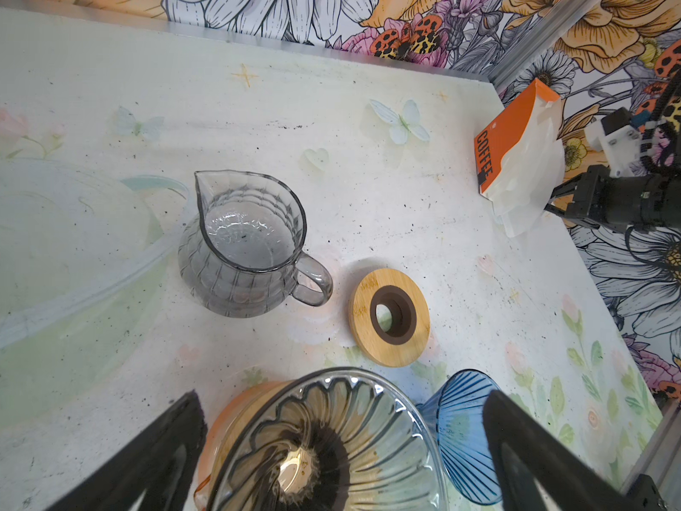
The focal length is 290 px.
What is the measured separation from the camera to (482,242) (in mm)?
460

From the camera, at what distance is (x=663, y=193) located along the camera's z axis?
311 millimetres

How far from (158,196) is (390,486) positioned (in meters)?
0.293

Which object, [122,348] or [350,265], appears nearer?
[122,348]

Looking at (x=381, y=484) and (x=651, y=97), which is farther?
(x=651, y=97)

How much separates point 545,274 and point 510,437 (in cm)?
52.7

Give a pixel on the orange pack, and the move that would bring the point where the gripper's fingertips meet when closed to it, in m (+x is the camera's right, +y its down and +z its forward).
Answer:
[499, 150], offset (0.261, -0.210, 0.369)

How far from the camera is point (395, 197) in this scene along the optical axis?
41.1 cm

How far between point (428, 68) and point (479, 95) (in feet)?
0.419

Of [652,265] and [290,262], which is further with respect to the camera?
[652,265]

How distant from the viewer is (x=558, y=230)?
0.572m

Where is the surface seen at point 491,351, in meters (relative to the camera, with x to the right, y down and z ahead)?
(0.207, 0.123, 0.395)

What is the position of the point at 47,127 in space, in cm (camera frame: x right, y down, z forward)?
(-26.6, -10.9, 26.1)

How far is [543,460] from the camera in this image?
0.071 meters

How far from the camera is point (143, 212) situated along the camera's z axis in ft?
0.892

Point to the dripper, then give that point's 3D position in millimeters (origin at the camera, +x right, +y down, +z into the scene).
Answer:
(379, 437), at (21, 93, 159)

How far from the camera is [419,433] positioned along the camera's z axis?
150mm

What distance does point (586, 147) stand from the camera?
1.933ft

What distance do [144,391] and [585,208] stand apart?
50.8cm
